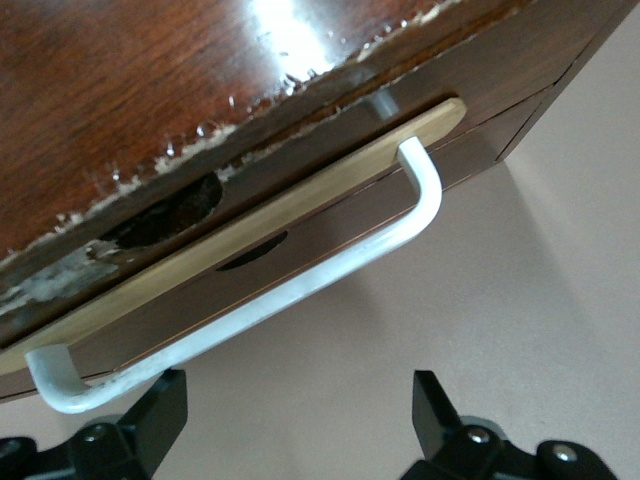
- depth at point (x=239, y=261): 19.5 cm.
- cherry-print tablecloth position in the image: Cherry-print tablecloth not found.
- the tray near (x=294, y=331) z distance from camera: Not in the image.
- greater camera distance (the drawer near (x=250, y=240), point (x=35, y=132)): The drawer near (x=250, y=240).
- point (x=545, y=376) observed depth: 26.4 cm.
